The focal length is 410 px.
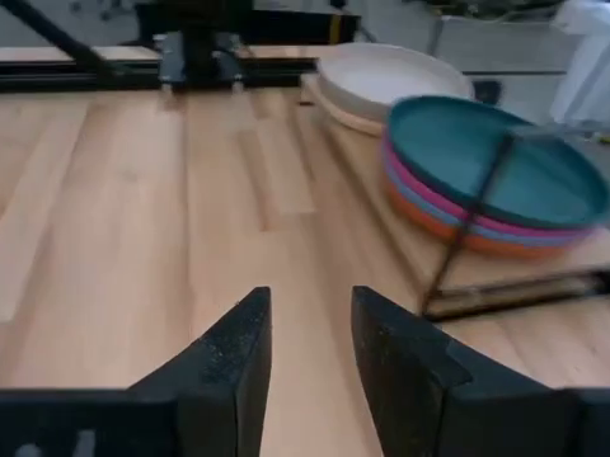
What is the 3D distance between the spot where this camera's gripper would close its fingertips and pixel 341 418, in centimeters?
20.8

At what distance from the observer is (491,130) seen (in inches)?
17.26

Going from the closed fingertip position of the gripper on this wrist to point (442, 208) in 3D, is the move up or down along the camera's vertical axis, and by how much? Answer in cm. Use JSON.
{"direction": "up", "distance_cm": 3.4}

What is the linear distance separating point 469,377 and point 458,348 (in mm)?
10

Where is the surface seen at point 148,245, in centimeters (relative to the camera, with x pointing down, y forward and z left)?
(1.6, 37.9, 14.8)

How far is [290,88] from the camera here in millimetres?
647

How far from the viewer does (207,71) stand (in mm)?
616

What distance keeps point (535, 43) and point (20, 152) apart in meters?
4.030

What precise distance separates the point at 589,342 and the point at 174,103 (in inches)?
21.80

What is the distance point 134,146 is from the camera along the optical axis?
0.497m

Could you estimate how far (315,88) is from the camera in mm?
546

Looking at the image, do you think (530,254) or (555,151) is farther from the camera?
(555,151)

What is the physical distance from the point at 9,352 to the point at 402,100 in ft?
1.286

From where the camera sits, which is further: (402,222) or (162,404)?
(402,222)

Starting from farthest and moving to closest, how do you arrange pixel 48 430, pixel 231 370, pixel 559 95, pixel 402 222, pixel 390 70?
pixel 559 95
pixel 390 70
pixel 402 222
pixel 231 370
pixel 48 430

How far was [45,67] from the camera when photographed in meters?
0.595

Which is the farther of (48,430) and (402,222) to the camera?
(402,222)

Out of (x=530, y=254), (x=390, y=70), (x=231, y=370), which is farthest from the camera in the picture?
(x=390, y=70)

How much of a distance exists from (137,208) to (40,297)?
0.421ft

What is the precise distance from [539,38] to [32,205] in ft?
13.900

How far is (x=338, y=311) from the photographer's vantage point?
34.8 centimetres

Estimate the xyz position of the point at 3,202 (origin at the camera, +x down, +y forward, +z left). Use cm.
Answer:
(-2.7, 40.0, 31.0)

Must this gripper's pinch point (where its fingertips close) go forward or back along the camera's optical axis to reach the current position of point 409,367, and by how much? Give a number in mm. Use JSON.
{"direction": "back", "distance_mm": 39}

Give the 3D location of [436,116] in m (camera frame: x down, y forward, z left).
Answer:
(-0.114, 0.427, -0.133)

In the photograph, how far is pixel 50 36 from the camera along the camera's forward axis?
1.767 feet

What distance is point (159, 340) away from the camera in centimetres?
30.9

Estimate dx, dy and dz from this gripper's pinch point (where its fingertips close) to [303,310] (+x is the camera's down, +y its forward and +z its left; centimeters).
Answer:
(4.9, 23.6, 0.5)
